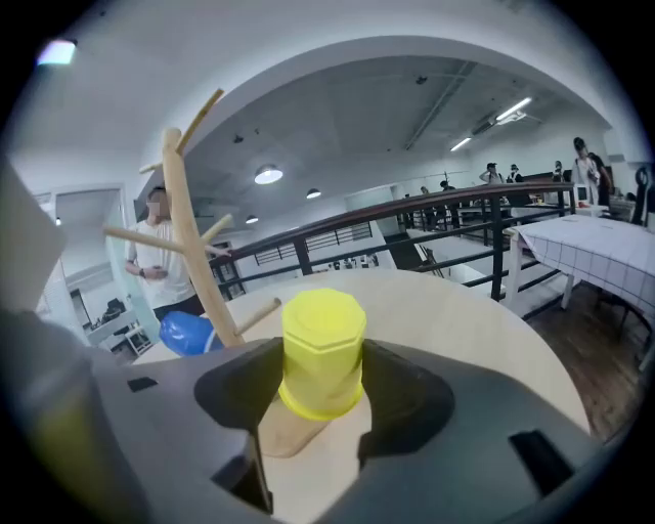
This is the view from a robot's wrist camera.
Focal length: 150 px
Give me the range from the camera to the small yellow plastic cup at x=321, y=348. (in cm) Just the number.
7.7
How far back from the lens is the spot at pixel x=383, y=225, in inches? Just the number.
260.6
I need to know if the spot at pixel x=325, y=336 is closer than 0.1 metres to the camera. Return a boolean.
True
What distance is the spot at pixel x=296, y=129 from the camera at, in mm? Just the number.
2942
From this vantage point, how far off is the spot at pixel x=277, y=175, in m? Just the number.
2.530
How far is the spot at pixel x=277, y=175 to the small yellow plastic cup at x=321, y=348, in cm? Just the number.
307.9
